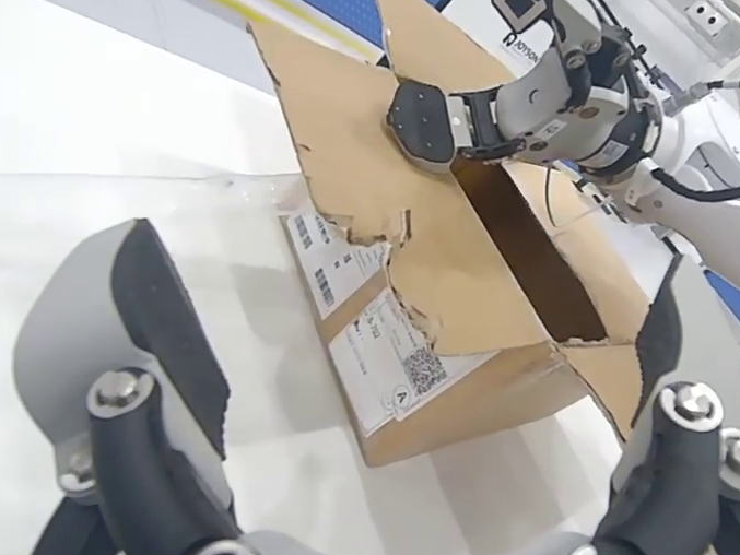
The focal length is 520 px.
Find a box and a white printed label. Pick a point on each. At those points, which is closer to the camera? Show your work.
Box: at (469, 317), depth ≈ 28.0 cm
White printed label: at (390, 373), depth ≈ 34.9 cm
Depths: 28.0 < 34.9
Closer: box
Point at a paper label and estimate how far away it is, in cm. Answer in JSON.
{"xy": [338, 269], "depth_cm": 39.6}
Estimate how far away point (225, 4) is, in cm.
207.2
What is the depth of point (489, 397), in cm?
35.8
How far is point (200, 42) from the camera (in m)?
1.789
